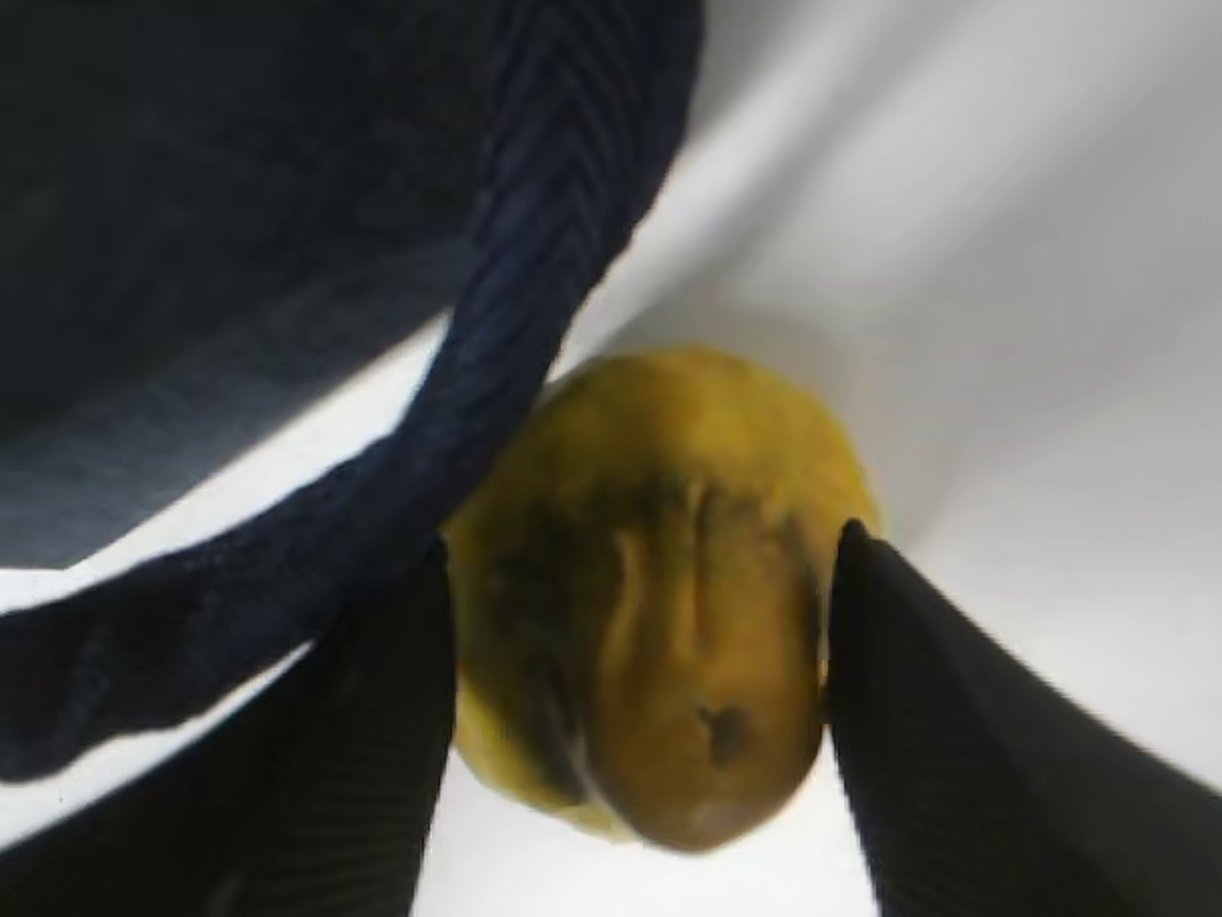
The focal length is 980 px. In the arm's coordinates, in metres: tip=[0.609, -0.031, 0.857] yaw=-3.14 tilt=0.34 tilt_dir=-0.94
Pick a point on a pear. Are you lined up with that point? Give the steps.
Pear: pixel (646, 598)
Going straight down, the gripper lands at: (638, 604)
Offset right in the picture ≈ 0.003 m
Offset up in the picture ≈ 0.004 m
Picture right, in the arm's axes = (cos(yaw), sin(yaw)) = (cos(-3.14), sin(-3.14)) = (-1.000, -0.002)
Picture up, in the arm's axes = (-sin(yaw), cos(yaw)) = (0.002, -1.000)
Move = offset right × picture right + offset up × picture up = 0.003 × (-1.000, -0.002) + 0.004 × (0.002, -1.000) = (-0.003, -0.004) m
Goal = tip + move = (0.609, -0.031) + (-0.003, -0.004) = (0.606, -0.035) m
Length of the move = √((-0.003)² + (-0.004)²) = 0.005 m
Lined up (within 0.02 m)? 0.005 < 0.02, so yes
